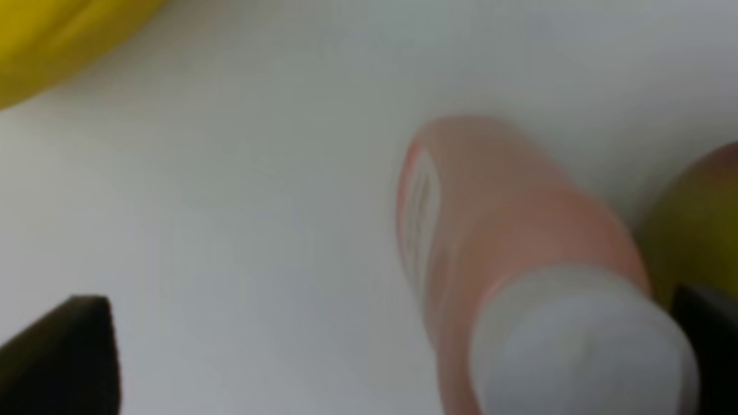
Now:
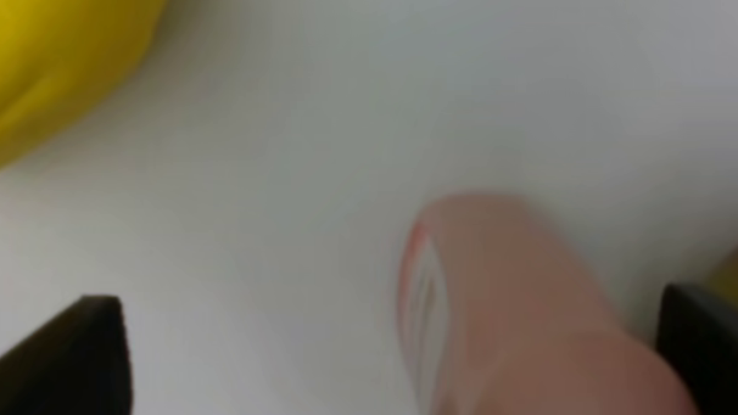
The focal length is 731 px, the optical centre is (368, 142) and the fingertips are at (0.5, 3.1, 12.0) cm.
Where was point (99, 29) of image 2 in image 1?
out of view
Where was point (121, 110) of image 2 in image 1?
[145, 44]
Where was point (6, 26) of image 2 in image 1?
out of view
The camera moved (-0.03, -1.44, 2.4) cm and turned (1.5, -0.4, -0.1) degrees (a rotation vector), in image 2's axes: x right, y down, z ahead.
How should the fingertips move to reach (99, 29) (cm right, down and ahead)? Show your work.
In image 1: out of view, so can't triangulate
Depth by eye ≈ 11.8 cm
Right of the camera = (x - centre x) · depth / focal length = (99 - 368) · 11.8 / 731 = -4.3 cm
Down from the camera = (y - centre y) · depth / focal length = (29 - 142) · 11.8 / 731 = -1.8 cm
Offset = (right, down, depth) - fingertips = (-4.3, -1.8, 11.8) - (0.5, 3.1, 12.0) = (-4.8, -4.9, -0.2) cm
Between the fingers? no
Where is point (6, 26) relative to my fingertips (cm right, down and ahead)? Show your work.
In image 1: out of view, so can't triangulate
Depth by eye ≈ 10.8 cm
Right of the camera = (x - centre x) · depth / focal length = (6 - 368) · 10.8 / 731 = -5.3 cm
Down from the camera = (y - centre y) · depth / focal length = (26 - 142) · 10.8 / 731 = -1.7 cm
Offset = (right, down, depth) - fingertips = (-5.3, -1.7, 10.8) - (0.5, 3.1, 12.0) = (-5.8, -4.8, -1.2) cm
Between the fingers? no
